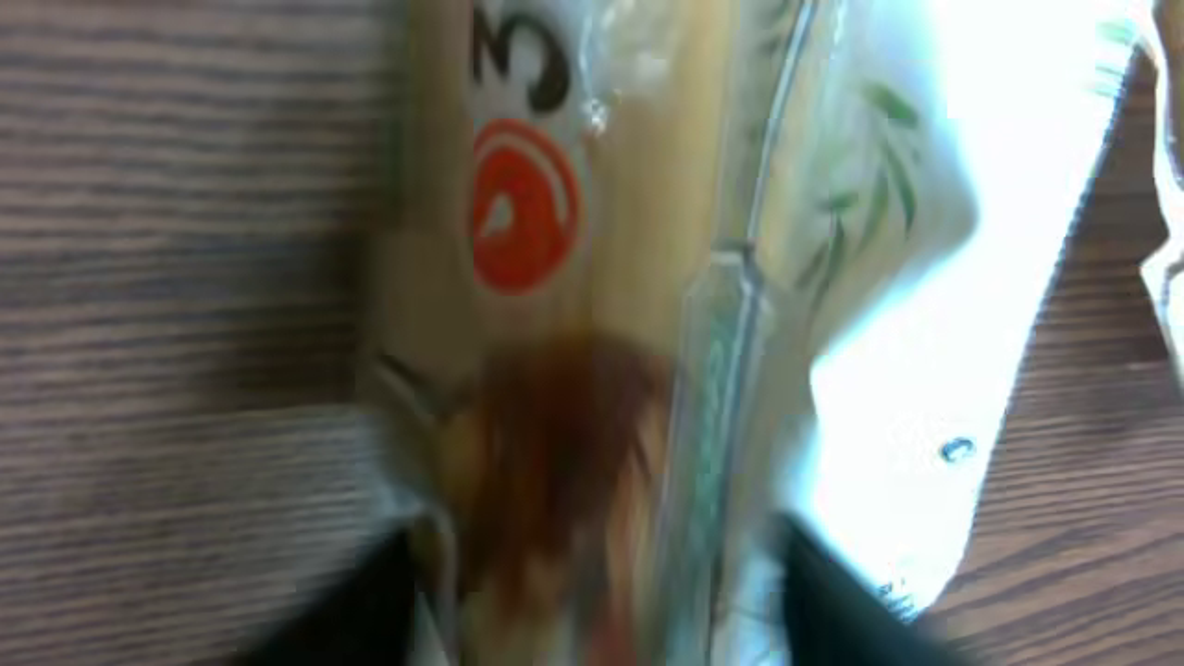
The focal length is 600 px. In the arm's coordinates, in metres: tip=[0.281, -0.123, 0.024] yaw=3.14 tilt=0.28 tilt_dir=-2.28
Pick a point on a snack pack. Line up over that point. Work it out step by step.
Snack pack: pixel (685, 239)
Where the gripper would land: (561, 454)
Offset right in the image ≈ 0.010 m
Offset up in the image ≈ 0.049 m
Image right, in the arm's axes = (cos(yaw), sin(yaw)) = (cos(3.14), sin(3.14)) = (-1.000, 0.002)
Image up, in the arm's axes = (-sin(yaw), cos(yaw)) = (-0.002, -1.000)
Move = offset right × image right + offset up × image up = 0.010 × (-1.000, 0.002) + 0.049 × (-0.002, -1.000) = (-0.010, -0.049) m
Goal = tip + move = (0.281, -0.123) + (-0.010, -0.049) = (0.271, -0.172) m
Distance to move = √((-0.010)² + (-0.049)²) = 0.050 m
Already lined up (within 0.02 m)? 0.050 ≥ 0.02, so no
